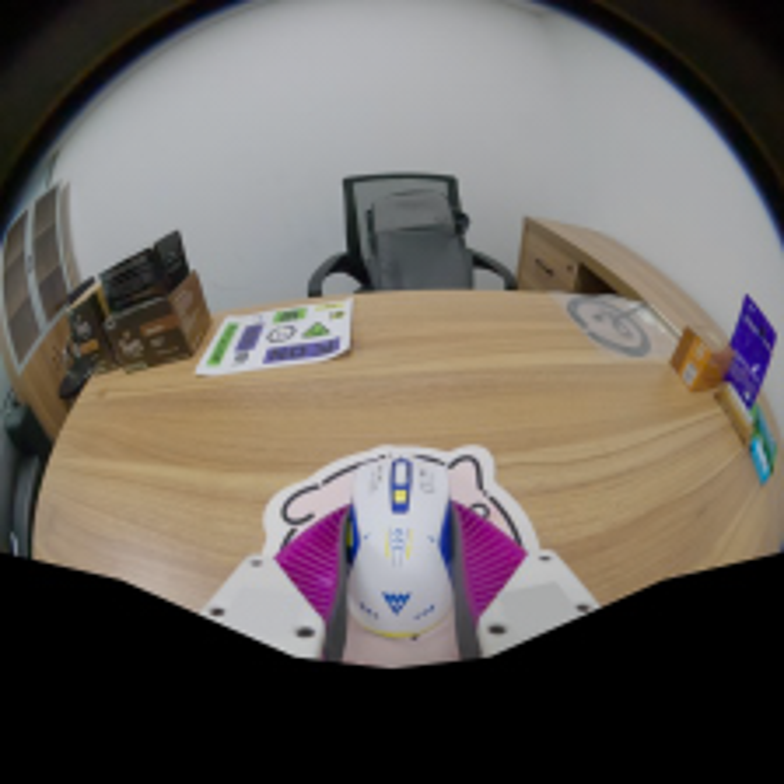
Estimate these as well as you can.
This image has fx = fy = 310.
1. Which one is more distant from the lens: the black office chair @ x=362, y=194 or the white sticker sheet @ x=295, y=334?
black office chair
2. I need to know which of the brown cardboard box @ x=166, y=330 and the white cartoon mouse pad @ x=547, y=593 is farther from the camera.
brown cardboard box
